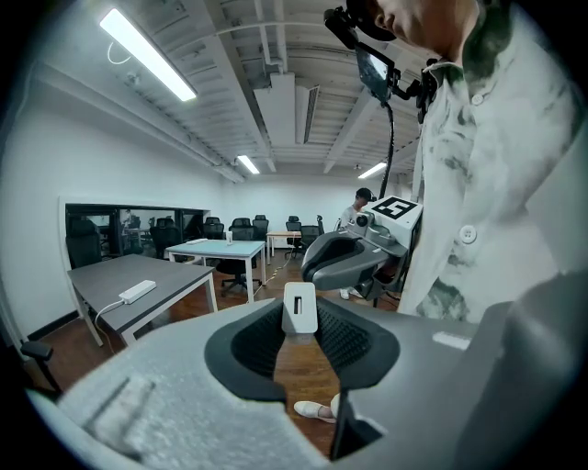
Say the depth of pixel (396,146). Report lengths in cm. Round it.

Maybe 242 cm.

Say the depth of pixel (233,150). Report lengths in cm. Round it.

Maybe 285 cm.

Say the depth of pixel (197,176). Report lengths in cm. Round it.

Maybe 273 cm.

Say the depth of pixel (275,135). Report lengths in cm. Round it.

Maybe 201 cm.

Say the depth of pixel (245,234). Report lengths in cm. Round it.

Maybe 201 cm.

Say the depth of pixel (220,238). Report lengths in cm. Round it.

Maybe 270 cm.

